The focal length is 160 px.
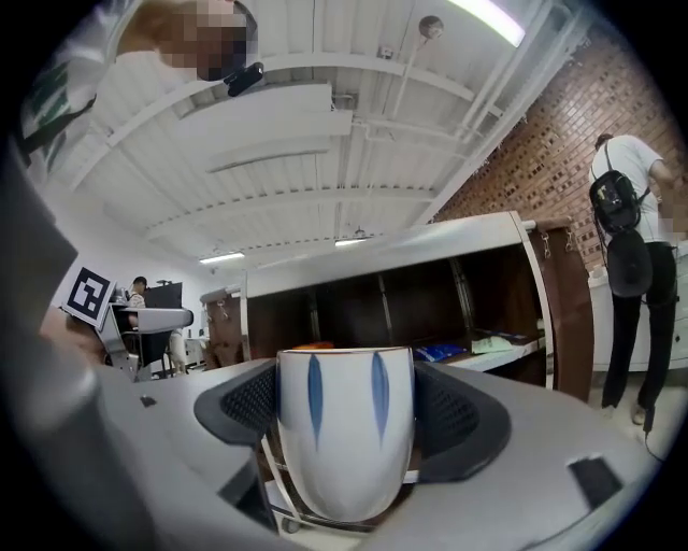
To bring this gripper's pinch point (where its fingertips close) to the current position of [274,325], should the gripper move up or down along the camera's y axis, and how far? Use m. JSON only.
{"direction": "down", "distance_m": 0.109}

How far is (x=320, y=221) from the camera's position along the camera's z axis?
3244 mm

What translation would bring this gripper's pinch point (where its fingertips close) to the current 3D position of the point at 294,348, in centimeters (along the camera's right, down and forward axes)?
(-19.3, 22.3, 47.2)

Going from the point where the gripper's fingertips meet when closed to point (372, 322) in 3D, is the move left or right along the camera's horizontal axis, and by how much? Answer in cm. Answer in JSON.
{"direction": "right", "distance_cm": 12.8}

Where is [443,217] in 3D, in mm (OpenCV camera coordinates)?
(1755, -1057, 2570)

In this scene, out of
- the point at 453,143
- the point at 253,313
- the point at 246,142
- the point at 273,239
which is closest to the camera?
the point at 253,313

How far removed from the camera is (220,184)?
1.793m

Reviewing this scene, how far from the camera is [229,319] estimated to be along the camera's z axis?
0.446 m

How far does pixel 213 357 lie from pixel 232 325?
13.0 centimetres

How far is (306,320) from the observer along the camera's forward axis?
74.4cm

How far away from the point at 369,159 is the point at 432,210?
5.301ft

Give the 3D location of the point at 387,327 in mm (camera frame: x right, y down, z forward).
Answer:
(187, 231, 700)

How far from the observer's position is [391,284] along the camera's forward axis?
73.0 centimetres

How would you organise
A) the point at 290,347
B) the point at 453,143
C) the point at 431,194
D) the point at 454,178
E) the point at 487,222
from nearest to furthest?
the point at 487,222, the point at 290,347, the point at 453,143, the point at 454,178, the point at 431,194

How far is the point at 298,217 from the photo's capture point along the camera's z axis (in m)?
2.996

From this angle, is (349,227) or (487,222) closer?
(487,222)

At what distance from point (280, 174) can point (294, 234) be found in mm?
1667

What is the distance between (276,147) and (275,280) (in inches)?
67.65

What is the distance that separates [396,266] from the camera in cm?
31.5

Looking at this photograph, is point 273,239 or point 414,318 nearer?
point 414,318

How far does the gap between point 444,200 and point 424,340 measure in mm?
2773

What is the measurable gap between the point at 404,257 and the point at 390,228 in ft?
13.099

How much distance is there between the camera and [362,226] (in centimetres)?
372.5

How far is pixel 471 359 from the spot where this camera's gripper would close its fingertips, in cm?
34.6

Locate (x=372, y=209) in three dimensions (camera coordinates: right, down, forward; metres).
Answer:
(0.534, -1.356, 3.102)

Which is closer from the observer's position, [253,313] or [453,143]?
[253,313]

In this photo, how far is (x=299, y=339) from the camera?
63.5cm
